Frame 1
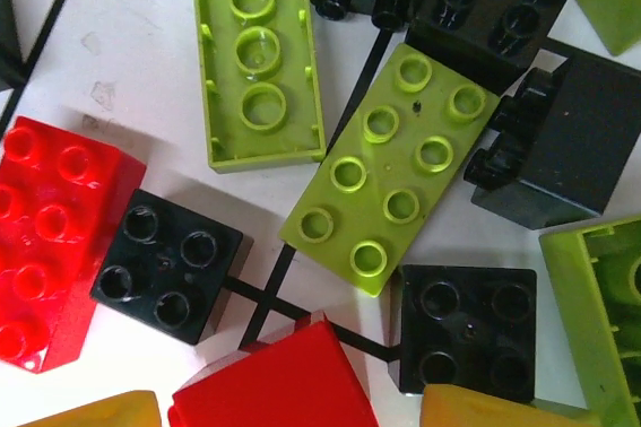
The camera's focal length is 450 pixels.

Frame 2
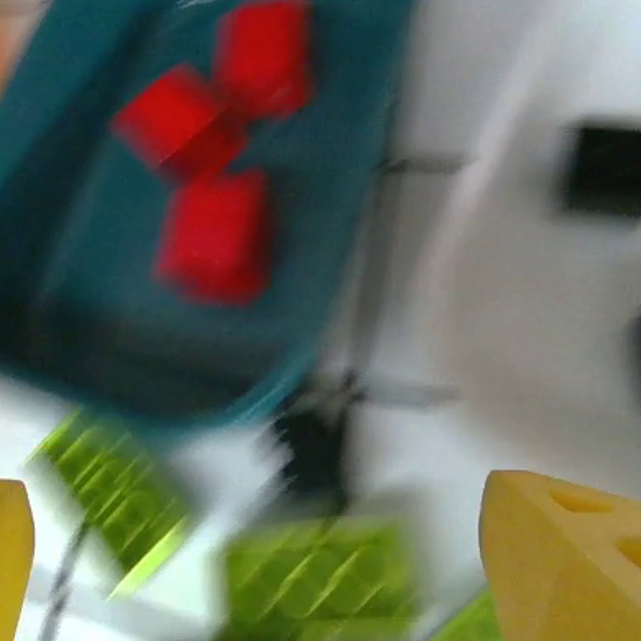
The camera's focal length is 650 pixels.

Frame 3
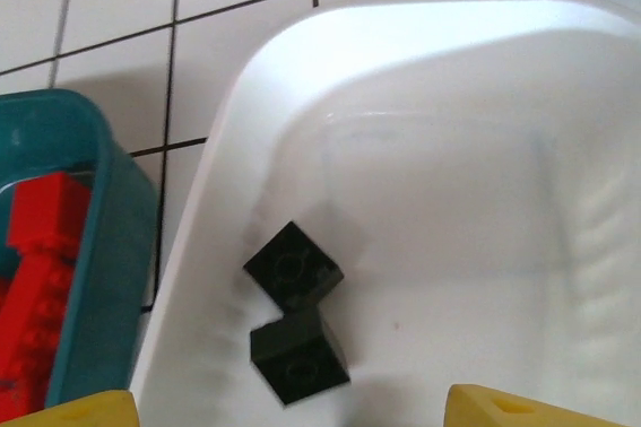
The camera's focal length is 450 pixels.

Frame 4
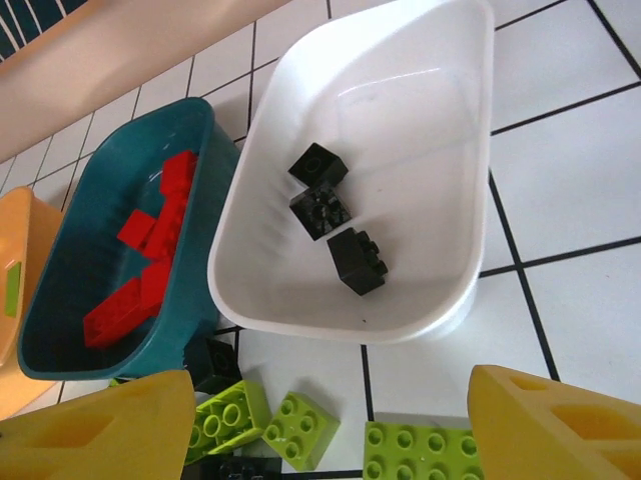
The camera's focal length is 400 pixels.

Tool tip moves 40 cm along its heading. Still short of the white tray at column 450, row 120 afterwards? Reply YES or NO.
NO.

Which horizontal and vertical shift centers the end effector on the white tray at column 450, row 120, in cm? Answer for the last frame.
Right by 9.3 cm / up by 2.5 cm.

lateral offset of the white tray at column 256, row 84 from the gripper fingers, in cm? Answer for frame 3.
Left by 1.2 cm.

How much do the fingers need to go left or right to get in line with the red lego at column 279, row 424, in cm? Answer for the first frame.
Left by 0.2 cm.

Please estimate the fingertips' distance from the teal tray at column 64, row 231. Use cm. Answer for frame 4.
35.5 cm.

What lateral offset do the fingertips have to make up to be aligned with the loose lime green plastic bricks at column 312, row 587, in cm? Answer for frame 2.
Right by 2.2 cm.

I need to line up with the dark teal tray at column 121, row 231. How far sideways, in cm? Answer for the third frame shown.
Left by 7.7 cm.

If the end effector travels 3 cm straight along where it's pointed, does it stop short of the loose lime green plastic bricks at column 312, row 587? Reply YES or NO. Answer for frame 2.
YES.

